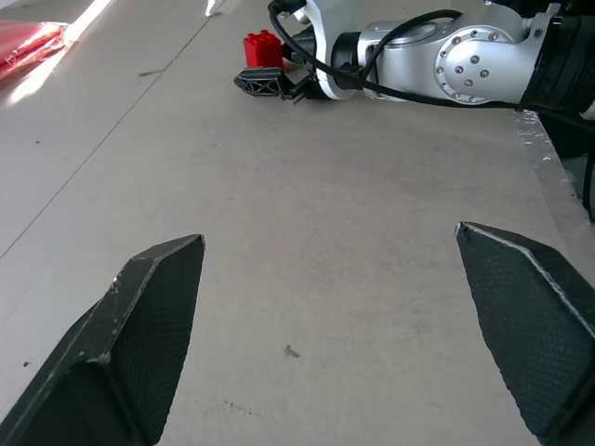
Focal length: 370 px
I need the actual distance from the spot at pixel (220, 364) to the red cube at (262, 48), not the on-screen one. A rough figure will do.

12 inches.

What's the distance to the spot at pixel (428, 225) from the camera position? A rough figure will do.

10 inches.

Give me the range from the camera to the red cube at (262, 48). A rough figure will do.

15 inches.

